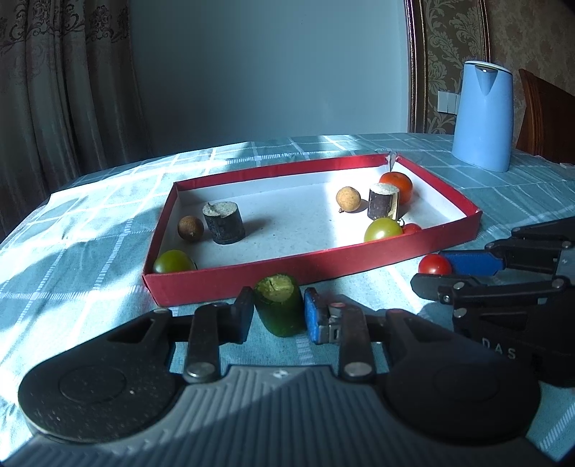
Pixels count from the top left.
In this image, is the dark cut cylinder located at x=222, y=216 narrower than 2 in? yep
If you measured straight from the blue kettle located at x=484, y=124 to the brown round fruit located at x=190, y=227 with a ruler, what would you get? 22.2 in
